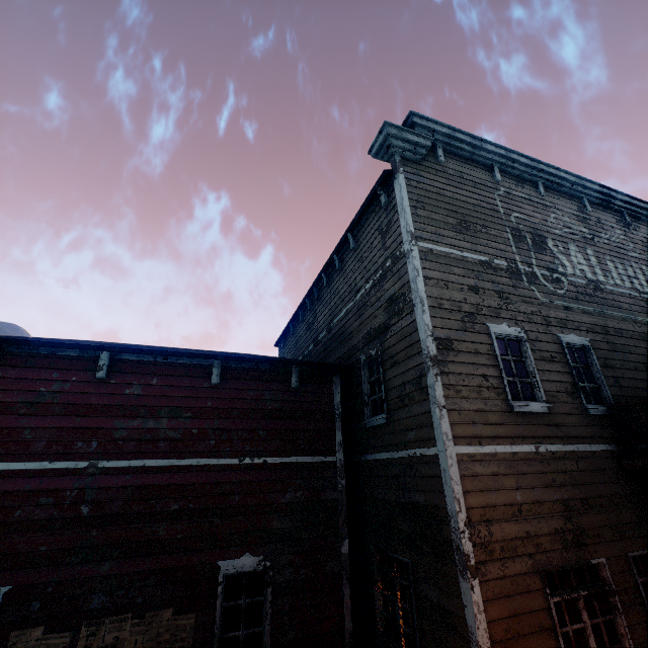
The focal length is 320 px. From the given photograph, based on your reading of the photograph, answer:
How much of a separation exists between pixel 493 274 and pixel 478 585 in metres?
5.69

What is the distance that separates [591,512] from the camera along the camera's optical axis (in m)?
5.52

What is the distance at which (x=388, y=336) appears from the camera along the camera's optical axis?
7020 millimetres

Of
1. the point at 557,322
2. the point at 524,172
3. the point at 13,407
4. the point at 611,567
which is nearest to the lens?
the point at 611,567

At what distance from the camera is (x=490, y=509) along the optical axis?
4.91 meters

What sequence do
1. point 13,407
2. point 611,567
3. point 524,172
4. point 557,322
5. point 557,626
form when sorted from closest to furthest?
1. point 557,626
2. point 611,567
3. point 13,407
4. point 557,322
5. point 524,172

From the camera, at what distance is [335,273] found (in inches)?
418

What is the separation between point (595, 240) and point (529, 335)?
5.37 meters

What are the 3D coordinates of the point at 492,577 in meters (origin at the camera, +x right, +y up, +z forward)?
(2.33, -3.51, 4.48)

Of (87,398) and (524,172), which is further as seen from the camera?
(524,172)

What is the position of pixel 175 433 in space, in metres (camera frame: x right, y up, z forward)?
(-2.93, -2.17, 6.41)

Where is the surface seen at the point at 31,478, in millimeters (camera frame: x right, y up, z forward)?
(-4899, -2589, 5434)

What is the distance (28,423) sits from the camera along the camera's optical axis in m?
5.69

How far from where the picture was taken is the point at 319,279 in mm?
11750

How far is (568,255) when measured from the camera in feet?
28.6

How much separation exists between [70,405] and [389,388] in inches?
241

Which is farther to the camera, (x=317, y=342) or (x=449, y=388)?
(x=317, y=342)

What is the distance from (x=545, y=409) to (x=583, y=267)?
4.99m

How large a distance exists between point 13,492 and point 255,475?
392 centimetres

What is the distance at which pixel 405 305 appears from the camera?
21.5 ft

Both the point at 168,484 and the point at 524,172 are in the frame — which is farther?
the point at 524,172

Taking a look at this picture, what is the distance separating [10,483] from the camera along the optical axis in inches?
209

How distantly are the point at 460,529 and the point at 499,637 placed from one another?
128 cm
